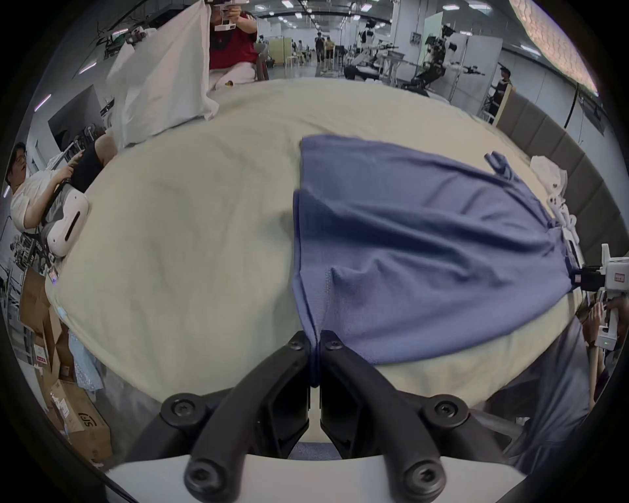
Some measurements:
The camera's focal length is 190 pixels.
(1) Estimate how far from the lens the spot at pixel column 383, row 271 is.
Solution: 15.2 cm
(2) Does the spot at pixel column 427, row 240 lie beyond 10 cm of the camera? (yes/no)
Solution: yes
(3) Tell me the distance from the viewpoint to the spot at pixel column 378, row 213.
Solution: 16.5 cm
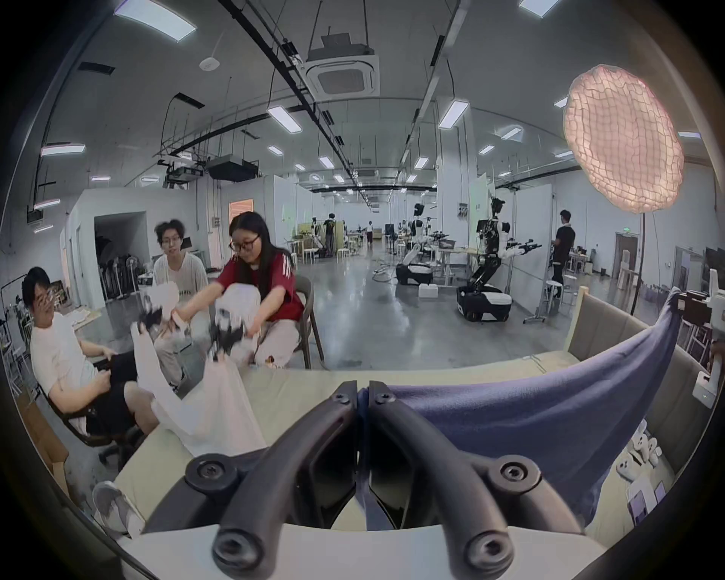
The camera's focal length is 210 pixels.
(4) Estimate how far from the lens the spot at pixel column 395, row 319 is.
Solution: 266.0 cm
(5) Does the spot at pixel column 360, row 359 lie beyond 300 cm of the camera? (yes/no)
Solution: no
(6) Tell me the distance from the viewpoint to the spot at pixel column 509, row 320.
Solution: 234.2 cm
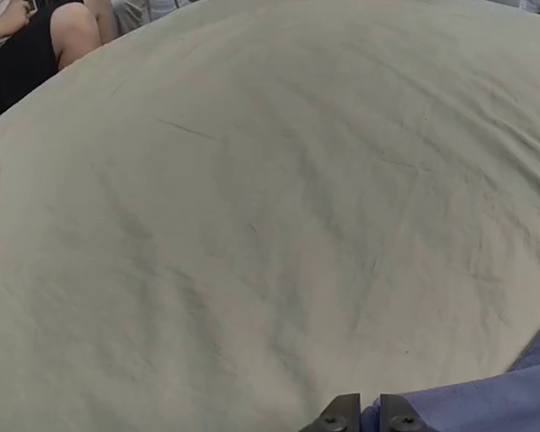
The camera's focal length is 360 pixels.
(7) Estimate how far from the lens the spot at pixel column 123, row 389 is.
Solution: 17.8 cm
(8) Does the spot at pixel column 477, row 227 lie beyond 10 cm of the camera? (yes/no)
Solution: yes
(9) Tell me the distance from the viewpoint to the spot at pixel column 338, row 270.
Solution: 20.4 cm
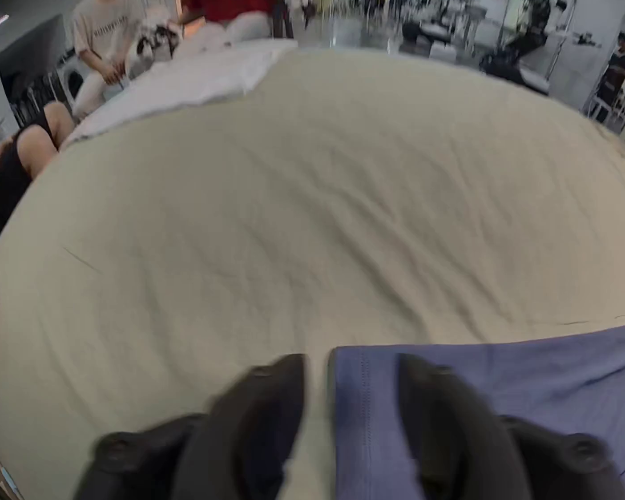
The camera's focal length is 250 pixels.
(10) Estimate how far from the lens the spot at pixel column 519, row 66 is.
Solution: 134.7 cm
(11) Does the spot at pixel column 362, row 218 lie beyond 40 cm of the camera? (yes/no)
Solution: no
(12) Tell me the distance from the viewpoint to the spot at pixel column 179, row 151.
Solution: 29.2 cm
